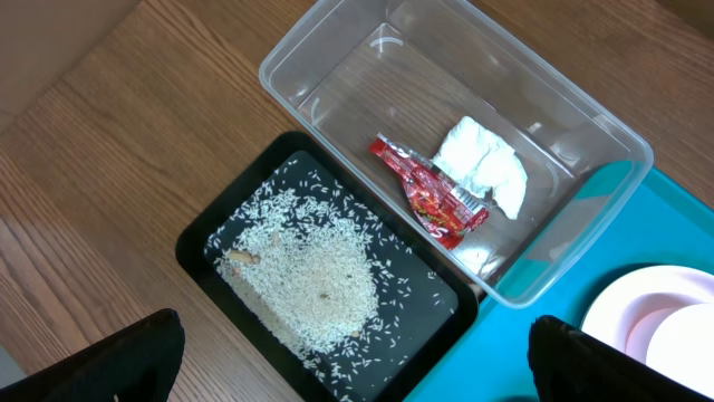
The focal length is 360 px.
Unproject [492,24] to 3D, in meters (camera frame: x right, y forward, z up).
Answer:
(0.121, 0.324, 0.161)

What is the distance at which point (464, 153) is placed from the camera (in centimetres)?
37.2

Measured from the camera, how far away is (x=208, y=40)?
1.475 feet

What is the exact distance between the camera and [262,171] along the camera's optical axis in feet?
1.320

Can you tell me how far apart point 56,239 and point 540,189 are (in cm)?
56.1

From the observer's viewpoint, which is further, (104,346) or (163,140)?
(163,140)

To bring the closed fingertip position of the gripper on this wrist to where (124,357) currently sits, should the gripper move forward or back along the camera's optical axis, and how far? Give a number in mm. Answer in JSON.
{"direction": "back", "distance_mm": 24}

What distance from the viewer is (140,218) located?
0.419 meters

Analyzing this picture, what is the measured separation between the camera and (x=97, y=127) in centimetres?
44.0

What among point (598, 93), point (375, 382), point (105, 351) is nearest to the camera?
point (105, 351)

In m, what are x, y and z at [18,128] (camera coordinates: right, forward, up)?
(-0.424, 0.447, 0.092)

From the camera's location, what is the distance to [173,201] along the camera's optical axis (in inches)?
16.51

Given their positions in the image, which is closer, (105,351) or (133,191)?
(105,351)

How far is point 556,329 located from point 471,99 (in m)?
0.375

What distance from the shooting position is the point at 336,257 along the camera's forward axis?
0.398m

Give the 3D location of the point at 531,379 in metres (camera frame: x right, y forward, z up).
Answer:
(0.178, 0.369, -0.181)

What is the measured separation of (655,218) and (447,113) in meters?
0.250

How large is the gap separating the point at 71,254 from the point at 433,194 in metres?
0.419

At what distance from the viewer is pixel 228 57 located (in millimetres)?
444

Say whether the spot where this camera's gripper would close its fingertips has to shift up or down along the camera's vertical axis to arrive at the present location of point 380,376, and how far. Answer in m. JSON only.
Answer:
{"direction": "down", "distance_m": 0.148}

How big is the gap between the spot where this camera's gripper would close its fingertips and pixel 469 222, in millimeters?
282

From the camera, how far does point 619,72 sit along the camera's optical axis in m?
0.419

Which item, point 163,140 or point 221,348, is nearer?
point 221,348

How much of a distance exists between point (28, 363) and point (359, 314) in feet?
1.240

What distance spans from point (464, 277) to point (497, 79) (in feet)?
0.681

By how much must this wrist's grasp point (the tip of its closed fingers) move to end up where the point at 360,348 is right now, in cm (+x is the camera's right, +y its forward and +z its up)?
(0.3, 28.6, -12.1)

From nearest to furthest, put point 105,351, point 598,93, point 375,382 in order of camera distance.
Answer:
point 105,351, point 375,382, point 598,93
